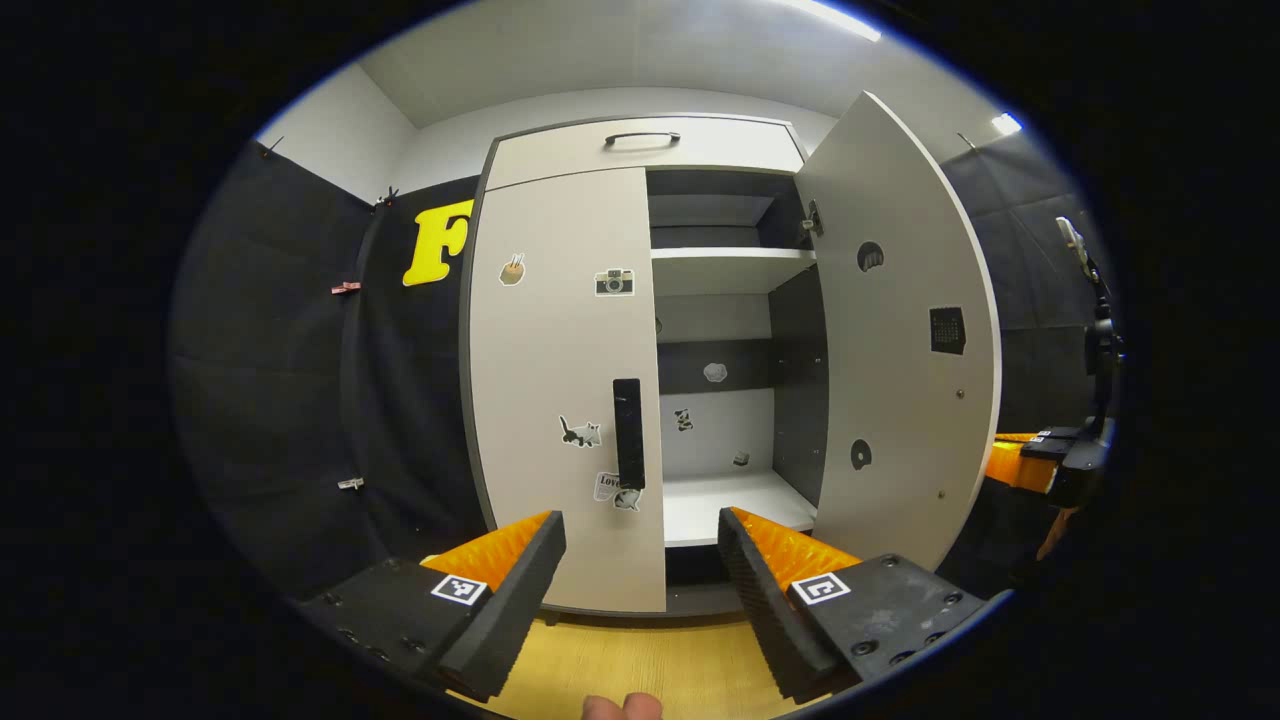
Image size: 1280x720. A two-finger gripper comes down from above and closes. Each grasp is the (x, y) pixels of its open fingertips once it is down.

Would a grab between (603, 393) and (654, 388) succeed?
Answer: No

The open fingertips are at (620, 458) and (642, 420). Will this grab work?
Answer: No

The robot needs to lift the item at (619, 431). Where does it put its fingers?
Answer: [[610, 433], [652, 433]]

